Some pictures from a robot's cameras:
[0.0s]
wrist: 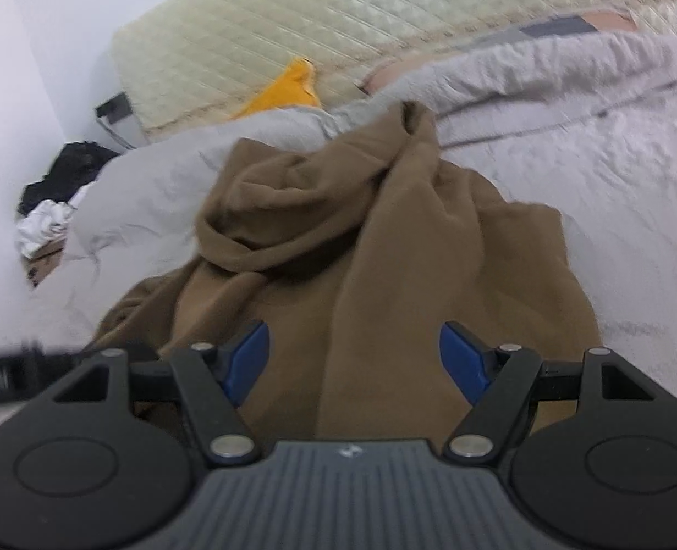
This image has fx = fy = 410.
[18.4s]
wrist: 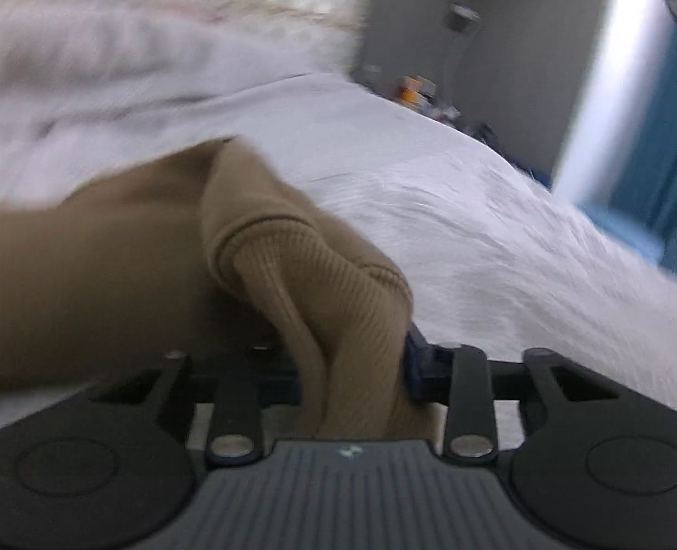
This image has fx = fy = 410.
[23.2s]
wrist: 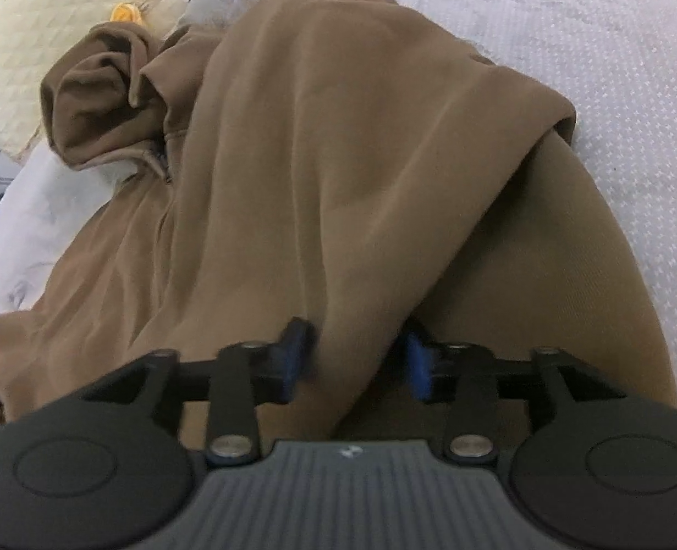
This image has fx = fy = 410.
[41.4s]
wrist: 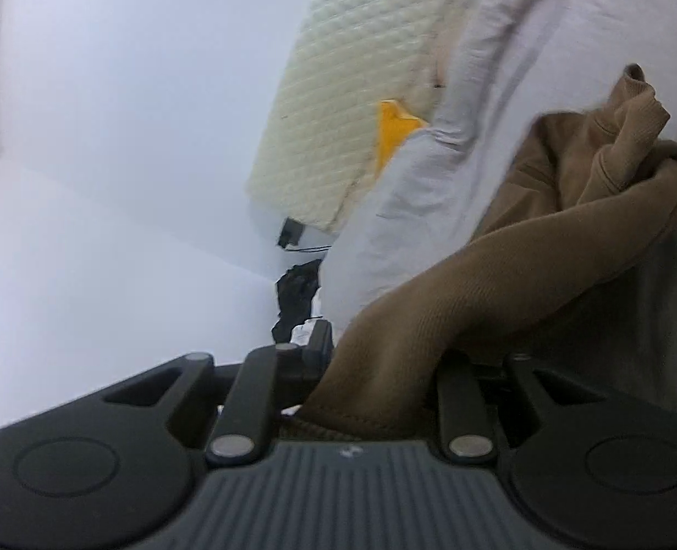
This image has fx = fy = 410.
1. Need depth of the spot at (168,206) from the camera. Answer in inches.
65.7
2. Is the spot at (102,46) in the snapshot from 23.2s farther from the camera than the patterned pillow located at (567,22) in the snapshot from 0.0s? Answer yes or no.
no
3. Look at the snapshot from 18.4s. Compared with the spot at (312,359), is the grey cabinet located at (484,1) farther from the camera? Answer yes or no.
yes
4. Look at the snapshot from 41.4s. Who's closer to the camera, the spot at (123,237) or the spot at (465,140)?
spot at (465,140)
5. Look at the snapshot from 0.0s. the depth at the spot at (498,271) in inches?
13.1
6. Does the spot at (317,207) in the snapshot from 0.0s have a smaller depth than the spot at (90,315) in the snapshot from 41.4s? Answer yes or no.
yes
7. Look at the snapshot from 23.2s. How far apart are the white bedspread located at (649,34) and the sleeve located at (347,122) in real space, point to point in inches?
8.4
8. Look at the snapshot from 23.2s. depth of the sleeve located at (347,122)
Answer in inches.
5.6
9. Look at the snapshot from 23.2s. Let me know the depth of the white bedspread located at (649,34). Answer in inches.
6.5
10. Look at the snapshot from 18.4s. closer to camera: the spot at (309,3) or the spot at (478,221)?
spot at (478,221)
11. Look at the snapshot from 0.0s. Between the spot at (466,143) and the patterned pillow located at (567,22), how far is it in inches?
20.2
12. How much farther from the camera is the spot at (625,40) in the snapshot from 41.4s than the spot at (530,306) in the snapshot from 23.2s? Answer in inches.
10.4
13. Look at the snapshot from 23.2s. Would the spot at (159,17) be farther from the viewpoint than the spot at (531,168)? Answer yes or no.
yes
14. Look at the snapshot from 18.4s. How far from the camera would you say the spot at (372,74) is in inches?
38.5
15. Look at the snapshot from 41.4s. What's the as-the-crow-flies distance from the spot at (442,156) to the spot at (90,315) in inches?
57.5
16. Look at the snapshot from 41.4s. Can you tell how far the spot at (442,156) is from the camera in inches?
34.0
